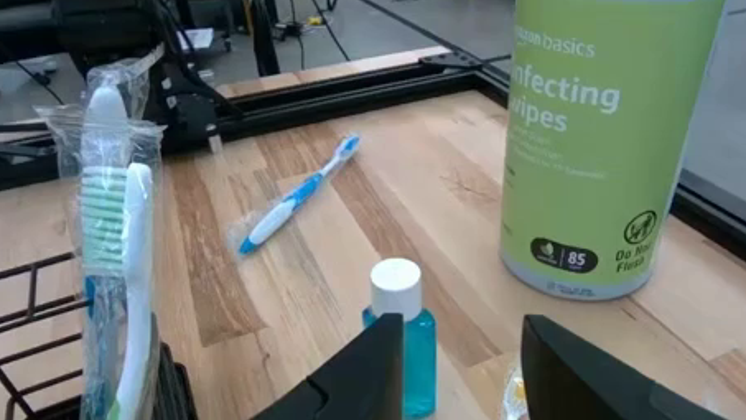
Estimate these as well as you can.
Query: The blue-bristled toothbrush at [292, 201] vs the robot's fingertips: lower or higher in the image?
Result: Higher
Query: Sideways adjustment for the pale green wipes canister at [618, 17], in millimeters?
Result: 84mm right
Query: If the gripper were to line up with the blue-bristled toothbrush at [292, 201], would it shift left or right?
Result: Left
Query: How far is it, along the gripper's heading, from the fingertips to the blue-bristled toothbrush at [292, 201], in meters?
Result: About 0.332m
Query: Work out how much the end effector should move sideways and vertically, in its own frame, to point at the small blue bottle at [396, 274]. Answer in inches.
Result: 0.7in left and 1.6in down
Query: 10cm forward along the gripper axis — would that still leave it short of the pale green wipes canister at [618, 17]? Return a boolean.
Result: True
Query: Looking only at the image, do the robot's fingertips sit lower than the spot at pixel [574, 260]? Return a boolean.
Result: True
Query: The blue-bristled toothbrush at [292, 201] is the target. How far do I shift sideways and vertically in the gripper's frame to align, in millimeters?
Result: 110mm left and 67mm down
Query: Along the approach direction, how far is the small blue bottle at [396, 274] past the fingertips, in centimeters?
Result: About 12.1cm
